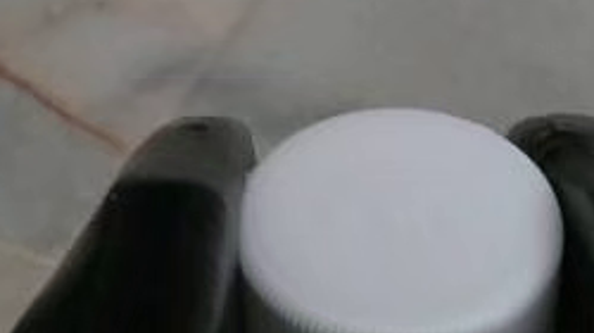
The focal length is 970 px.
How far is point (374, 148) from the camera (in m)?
0.089
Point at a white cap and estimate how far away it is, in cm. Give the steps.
Position in the image: (402, 231)
Edge pixels: (245, 279), (554, 279)
Size in pixels = 554 - 245 = 309 px
Physical size ≈ 2.4 cm
Distance from the camera = focal length · physical size / size in pixels = 970 · 2.4 / 309 = 7.5 cm
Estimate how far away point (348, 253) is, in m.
0.078
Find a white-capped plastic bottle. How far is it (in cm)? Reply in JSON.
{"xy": [419, 291], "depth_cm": 7.6}
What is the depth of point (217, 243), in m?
0.072
